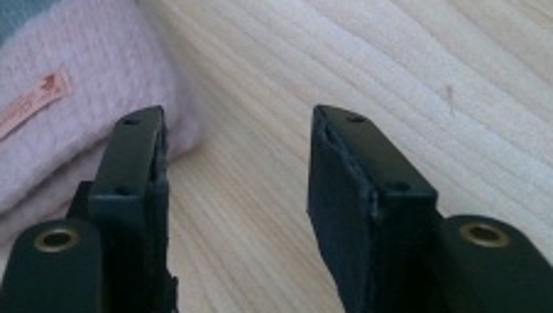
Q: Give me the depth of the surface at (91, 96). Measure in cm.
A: About 14.9 cm.
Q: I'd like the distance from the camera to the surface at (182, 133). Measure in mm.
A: About 164 mm.
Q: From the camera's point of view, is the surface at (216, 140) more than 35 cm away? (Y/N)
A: N.
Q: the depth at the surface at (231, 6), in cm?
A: About 18.6 cm.
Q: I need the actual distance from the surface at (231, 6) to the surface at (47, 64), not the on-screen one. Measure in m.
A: About 0.068 m.
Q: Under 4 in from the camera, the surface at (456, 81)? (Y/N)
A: N.
